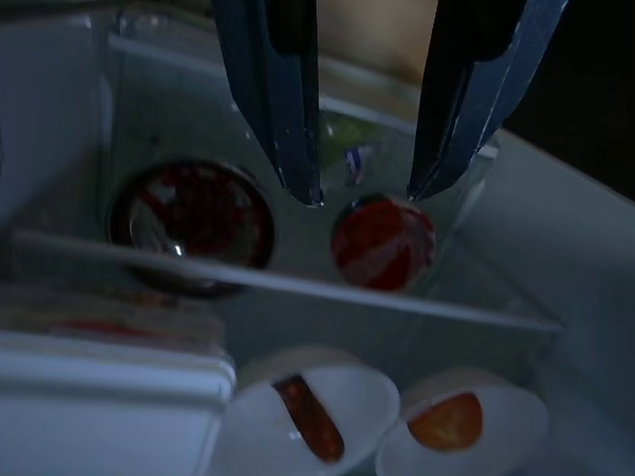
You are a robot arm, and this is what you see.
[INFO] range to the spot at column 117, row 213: 481 mm
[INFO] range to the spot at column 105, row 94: 468 mm
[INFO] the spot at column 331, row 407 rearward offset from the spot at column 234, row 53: 324 mm
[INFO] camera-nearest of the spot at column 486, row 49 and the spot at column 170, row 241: the spot at column 486, row 49
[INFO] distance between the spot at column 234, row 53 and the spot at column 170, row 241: 467 mm
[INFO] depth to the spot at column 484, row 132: 79 mm
